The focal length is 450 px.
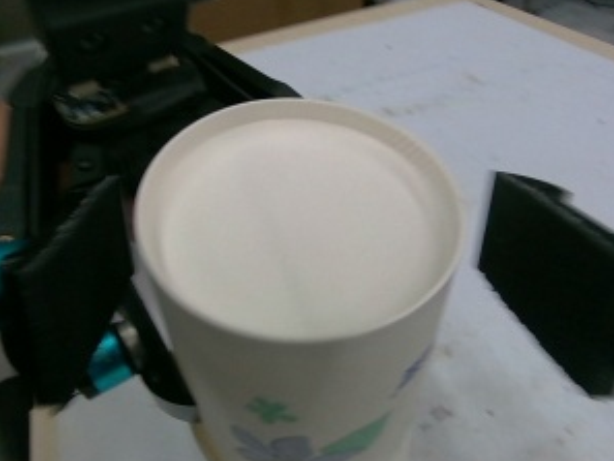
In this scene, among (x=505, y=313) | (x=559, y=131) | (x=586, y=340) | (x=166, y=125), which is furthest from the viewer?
(x=559, y=131)

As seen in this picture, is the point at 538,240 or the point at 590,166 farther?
the point at 590,166

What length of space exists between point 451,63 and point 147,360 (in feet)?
1.407

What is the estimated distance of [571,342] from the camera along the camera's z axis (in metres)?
0.074

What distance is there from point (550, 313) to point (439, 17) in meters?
0.536

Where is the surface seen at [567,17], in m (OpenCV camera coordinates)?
(1.185, -0.976, 2.128)

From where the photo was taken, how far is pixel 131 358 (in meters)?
0.107

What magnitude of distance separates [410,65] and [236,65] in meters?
0.328

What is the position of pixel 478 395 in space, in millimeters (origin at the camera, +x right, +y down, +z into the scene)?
(76, 74, 209)

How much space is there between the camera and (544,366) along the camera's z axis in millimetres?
219

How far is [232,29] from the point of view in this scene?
1.718m

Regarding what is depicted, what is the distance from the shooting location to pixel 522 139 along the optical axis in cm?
35.1

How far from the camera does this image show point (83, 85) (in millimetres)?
143

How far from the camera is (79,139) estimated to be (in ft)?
0.454

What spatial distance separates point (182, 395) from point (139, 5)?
0.117m

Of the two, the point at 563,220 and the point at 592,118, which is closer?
the point at 563,220

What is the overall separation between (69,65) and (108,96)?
0.048 feet

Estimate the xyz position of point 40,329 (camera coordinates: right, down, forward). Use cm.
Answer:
(-3.7, 1.4, 6.0)

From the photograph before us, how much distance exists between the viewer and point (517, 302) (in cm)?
8.4

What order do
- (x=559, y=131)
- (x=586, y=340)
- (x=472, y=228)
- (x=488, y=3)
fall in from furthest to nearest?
(x=488, y=3) > (x=559, y=131) > (x=472, y=228) > (x=586, y=340)

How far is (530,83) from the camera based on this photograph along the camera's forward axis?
410mm

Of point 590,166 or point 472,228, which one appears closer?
point 472,228

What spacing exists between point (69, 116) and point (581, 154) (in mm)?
337
